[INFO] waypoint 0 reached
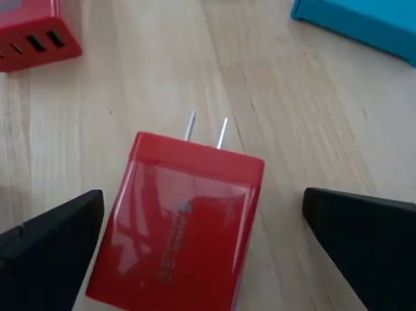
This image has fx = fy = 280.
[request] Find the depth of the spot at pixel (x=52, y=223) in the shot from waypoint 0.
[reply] Approx. 7.2 centimetres.
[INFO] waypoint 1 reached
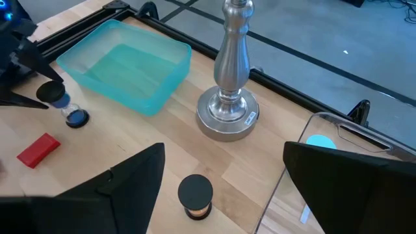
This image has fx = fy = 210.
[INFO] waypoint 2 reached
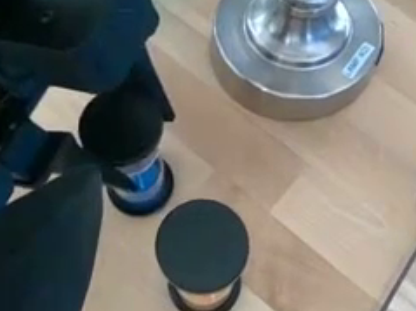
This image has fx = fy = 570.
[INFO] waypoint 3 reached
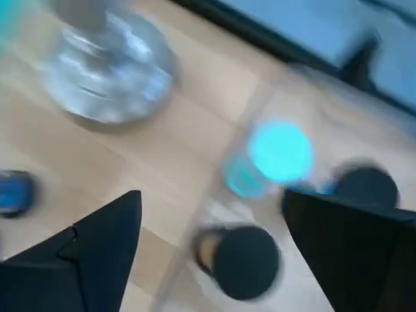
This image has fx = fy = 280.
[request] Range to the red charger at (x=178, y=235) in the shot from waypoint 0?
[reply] Approx. 8.7 centimetres.
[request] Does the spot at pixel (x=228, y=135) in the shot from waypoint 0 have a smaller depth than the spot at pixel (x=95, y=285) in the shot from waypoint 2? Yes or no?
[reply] Yes.
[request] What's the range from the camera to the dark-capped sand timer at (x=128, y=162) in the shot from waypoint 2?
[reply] Approx. 30.6 centimetres.
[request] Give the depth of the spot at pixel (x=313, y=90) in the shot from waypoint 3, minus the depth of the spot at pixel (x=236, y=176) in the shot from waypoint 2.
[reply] -6.9 centimetres.
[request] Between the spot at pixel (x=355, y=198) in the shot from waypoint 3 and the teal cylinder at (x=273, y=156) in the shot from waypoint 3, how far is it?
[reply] Approx. 6.1 centimetres.
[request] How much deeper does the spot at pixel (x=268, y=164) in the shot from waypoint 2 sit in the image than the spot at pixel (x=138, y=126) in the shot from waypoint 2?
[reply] Approx. 9.8 centimetres.
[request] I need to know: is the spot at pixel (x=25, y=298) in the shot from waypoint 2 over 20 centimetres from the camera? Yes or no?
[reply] No.
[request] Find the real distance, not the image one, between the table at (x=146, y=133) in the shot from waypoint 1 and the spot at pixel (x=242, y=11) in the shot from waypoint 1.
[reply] Approx. 29.6 centimetres.
